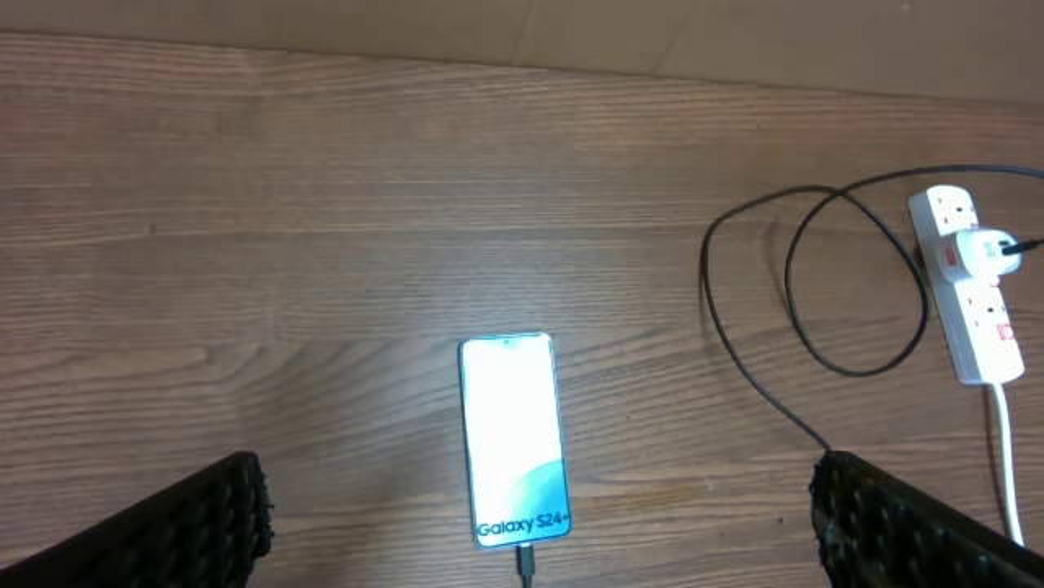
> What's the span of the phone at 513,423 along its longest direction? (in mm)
157
